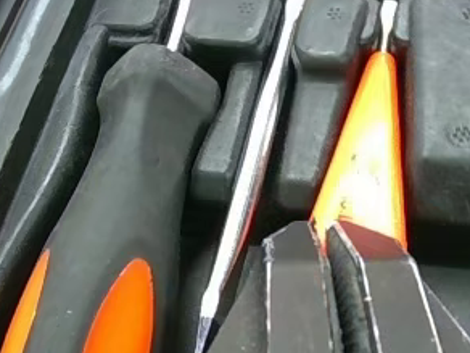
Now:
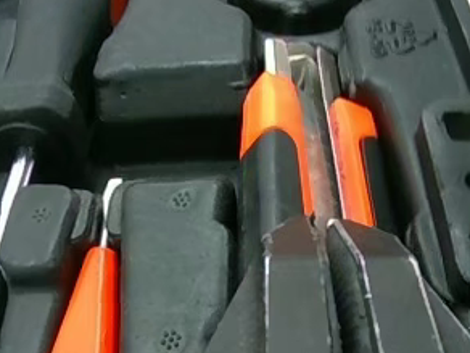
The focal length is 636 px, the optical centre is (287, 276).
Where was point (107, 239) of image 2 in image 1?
[388, 46]
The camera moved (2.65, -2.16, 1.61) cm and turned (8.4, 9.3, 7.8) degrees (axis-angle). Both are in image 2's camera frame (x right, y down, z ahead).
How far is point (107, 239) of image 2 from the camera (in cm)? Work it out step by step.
In image 1: (388, 46)
Lens distortion: small
Corrected for the turn = (388, 46) rotated by (-8.4, -9.3, -7.8) degrees = (258, 144)
Parallax in x = 258 − 107 = 151 px
Pixels from centre = 258 − 287 = -29 px
Depth = (focal length × move right − pixels from centre × move ahead) ÷ parallax = (636 × 2.65 − (-29) × 1.61) ÷ 151 = (1685.4 − (-46.69)) ÷ 151 = 1732.09 ÷ 151 = 11.5 cm
